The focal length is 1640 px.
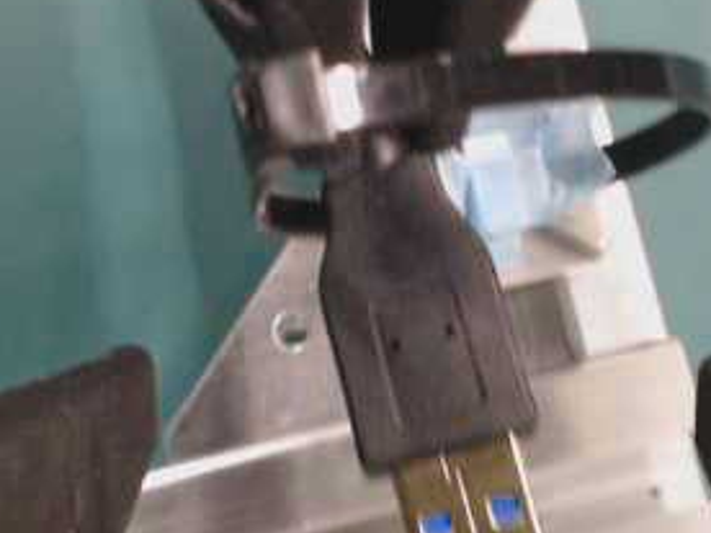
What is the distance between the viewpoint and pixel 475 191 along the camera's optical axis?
180mm

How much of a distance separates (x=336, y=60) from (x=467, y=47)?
1.6cm

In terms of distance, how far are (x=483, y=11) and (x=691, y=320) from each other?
87mm

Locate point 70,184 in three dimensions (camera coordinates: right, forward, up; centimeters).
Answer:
(-3.7, 21.6, 1.1)

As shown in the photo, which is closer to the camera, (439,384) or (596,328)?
(439,384)

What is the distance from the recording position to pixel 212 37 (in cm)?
22.0

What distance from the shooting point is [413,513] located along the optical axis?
14.2 cm

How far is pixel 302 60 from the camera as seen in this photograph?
11.8 centimetres

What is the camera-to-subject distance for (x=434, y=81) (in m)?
0.125

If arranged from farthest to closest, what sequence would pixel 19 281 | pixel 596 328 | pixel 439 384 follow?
1. pixel 19 281
2. pixel 596 328
3. pixel 439 384

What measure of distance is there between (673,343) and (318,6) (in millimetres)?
76

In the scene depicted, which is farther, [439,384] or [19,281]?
[19,281]

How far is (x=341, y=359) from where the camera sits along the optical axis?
5.64 inches

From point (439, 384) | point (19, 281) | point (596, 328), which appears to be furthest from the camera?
point (19, 281)

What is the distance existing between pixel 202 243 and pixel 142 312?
0.012 meters

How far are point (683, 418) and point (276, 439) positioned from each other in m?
0.046

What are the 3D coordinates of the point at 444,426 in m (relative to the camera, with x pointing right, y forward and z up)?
(0.008, 0.141, -0.014)

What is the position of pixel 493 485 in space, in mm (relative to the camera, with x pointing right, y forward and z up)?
(12, 142, -19)

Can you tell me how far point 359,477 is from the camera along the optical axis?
0.182 meters

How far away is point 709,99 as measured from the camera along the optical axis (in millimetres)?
147

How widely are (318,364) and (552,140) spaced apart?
1.45 inches

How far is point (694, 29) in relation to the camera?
222 mm
